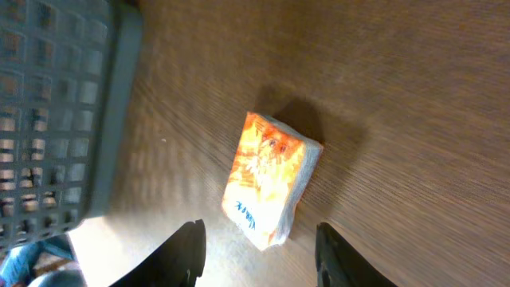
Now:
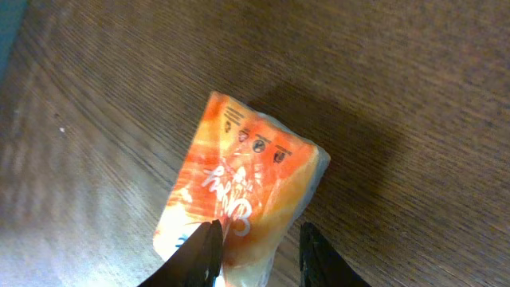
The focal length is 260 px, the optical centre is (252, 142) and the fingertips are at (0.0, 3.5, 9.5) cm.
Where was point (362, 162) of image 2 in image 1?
[344, 148]
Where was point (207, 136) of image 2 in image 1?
[246, 139]
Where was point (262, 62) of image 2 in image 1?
[281, 86]
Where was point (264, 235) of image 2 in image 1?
[279, 195]
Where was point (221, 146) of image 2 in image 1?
[254, 144]
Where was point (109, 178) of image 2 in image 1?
[195, 170]
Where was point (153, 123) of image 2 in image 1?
[218, 131]
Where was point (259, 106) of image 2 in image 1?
[280, 116]
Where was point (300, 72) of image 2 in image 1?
[304, 92]
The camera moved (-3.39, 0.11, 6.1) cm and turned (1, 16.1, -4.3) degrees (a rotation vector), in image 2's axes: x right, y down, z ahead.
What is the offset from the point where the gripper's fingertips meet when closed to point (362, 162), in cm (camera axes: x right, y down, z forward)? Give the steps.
In image 1: (344, 148)
Lens distortion: small
With the camera's turn undone = (344, 148) rotated by (-1, -16.1, 4.3) degrees = (267, 156)
Shift in x = 267 - 362 = -95 px
Pixels from centre = 267 - 252 = 15 px
Depth = (focal length × move right - pixels from centre × move ahead) / shift = (260 × (-3.39) - 15 × 6.1) / (-95) = (-881.4 - 91.5) / (-95) = -972.9 / (-95) = 10.2 cm
Right of the camera = (x - centre x) × depth / focal length = (362 - 252) × 10.2 / 260 = 4.3 cm
Down from the camera = (y - centre y) × depth / focal length = (162 - 142) × 10.2 / 260 = 0.8 cm
From the fingertips = (right, down, depth) - fingertips = (4.3, 0.8, 10.2) - (0.0, 3.5, 9.5) = (4.3, -2.7, 0.7) cm
Between the fingers? no
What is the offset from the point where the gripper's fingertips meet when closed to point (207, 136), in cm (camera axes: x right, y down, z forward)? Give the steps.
In image 1: (246, 139)
Lens distortion: small
With the camera's turn undone = (246, 139) rotated by (-1, -16.1, 4.3) degrees = (171, 140)
Shift in x = 171 - 207 = -36 px
Pixels from centre = 171 - 252 = -81 px
Depth = (focal length × move right - pixels from centre × move ahead) / shift = (260 × (-3.39) - (-81) × 6.1) / (-36) = (-881.4 - (-494.1)) / (-36) = -387.3 / (-36) = 10.8 cm
Right of the camera = (x - centre x) × depth / focal length = (207 - 252) × 10.8 / 260 = -1.9 cm
Down from the camera = (y - centre y) × depth / focal length = (136 - 142) × 10.8 / 260 = -0.2 cm
From the fingertips = (right, down, depth) - fingertips = (-1.9, -0.2, 10.8) - (0.0, 3.5, 9.5) = (-1.9, -3.7, 1.3) cm
Between the fingers? no
